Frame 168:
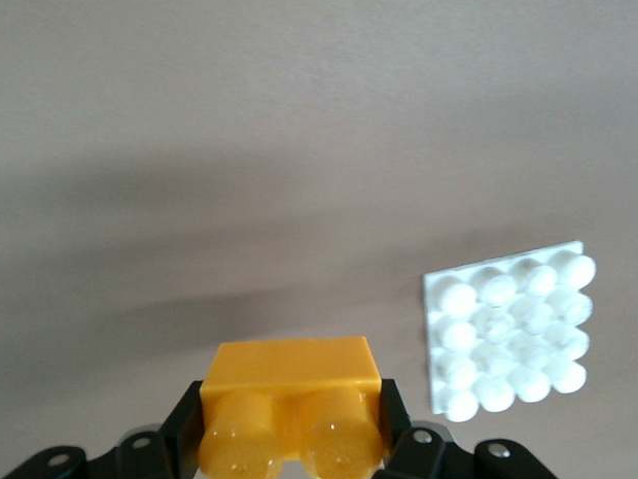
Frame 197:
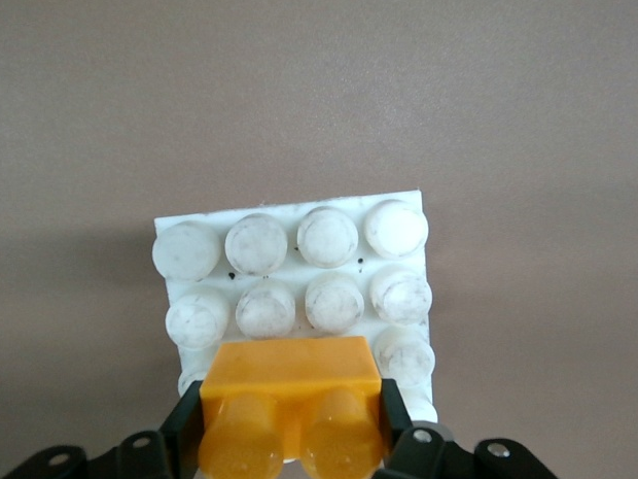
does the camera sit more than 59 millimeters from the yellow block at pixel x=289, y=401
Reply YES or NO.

YES

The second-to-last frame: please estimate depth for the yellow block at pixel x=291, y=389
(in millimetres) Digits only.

135

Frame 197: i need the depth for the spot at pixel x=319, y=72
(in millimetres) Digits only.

184

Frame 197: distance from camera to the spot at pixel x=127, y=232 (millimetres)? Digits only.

191

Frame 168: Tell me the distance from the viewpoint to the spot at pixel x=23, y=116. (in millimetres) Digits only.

220

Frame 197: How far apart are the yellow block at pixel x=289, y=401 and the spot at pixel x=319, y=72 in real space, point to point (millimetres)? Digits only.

141

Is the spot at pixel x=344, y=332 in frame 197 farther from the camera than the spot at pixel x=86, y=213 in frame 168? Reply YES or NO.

NO

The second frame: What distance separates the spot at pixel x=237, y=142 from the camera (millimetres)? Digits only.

187

